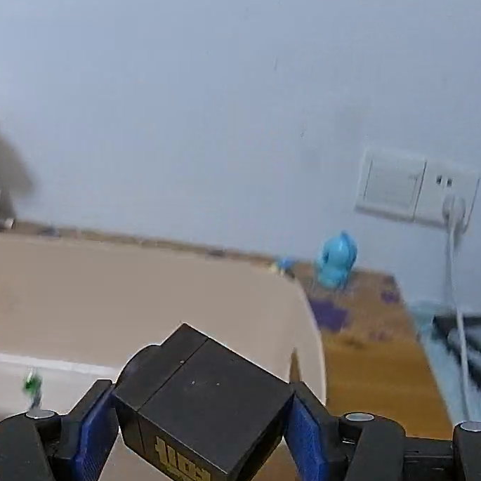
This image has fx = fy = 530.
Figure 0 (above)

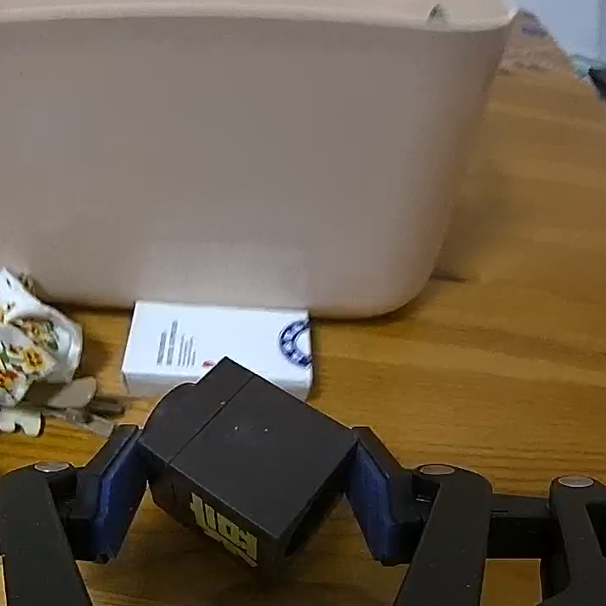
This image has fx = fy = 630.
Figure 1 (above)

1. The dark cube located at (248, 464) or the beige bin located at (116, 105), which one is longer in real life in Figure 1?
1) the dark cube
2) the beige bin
2)
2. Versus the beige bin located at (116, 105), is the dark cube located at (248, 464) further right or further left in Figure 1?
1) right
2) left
1)
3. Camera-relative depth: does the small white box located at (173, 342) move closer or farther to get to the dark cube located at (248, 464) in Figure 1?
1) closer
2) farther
1)
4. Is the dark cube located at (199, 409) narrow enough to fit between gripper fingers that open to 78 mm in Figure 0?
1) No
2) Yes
2)
